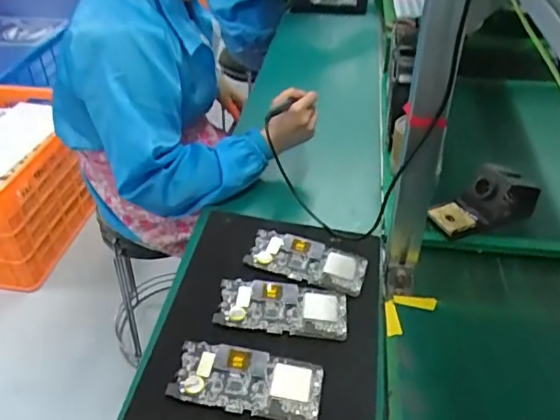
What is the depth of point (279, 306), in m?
0.645
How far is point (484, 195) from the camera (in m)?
0.769
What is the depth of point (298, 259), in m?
0.703
